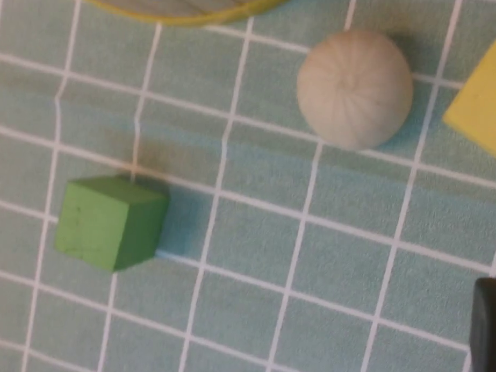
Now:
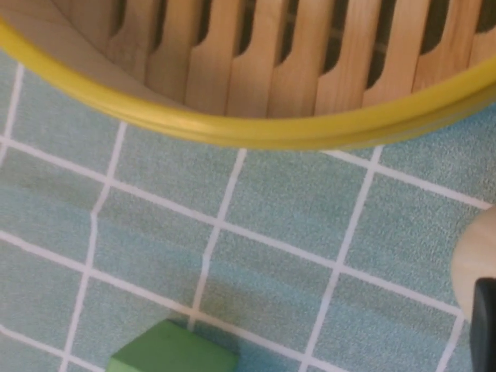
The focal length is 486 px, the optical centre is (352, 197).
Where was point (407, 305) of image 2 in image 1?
[282, 138]
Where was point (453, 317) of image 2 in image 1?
[315, 143]
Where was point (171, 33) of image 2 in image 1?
out of view
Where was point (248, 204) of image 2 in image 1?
[163, 77]
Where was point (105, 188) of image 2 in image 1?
[64, 79]
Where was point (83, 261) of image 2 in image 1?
[53, 139]
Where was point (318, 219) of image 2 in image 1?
[214, 81]
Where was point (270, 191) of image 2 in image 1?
[178, 64]
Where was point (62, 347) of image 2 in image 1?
[43, 210]
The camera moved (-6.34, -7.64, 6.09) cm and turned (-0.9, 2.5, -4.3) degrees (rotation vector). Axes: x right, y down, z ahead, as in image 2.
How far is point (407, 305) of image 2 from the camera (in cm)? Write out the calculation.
In image 1: (282, 138)
Lens distortion: small
Without the rotation = (282, 138) rotated by (0.9, -2.5, 4.3) degrees = (265, 124)
Parallax in y = 124 - 305 = -181 px
Pixels from centre = 124 - 197 = -73 px
Depth = (focal length * move down - pixels from centre * move ahead) / parallax = (486 * (-7.64) - (-73) * 6.09) / (-181) = (-3713.04 - (-444.57)) / (-181) = -3268.47 / (-181) = 18.1 cm
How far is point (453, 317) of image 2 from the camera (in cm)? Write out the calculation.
In image 1: (315, 143)
Lens distortion: small
Without the rotation = (315, 143) rotated by (0.9, -2.5, 4.3) degrees = (298, 132)
Parallax in y = 132 - 317 = -185 px
Pixels from centre = 132 - 197 = -65 px
Depth = (focal length * move down - pixels from centre * move ahead) / parallax = (486 * (-7.64) - (-65) * 6.09) / (-185) = (-3713.04 - (-395.85)) / (-185) = -3317.19 / (-185) = 17.9 cm
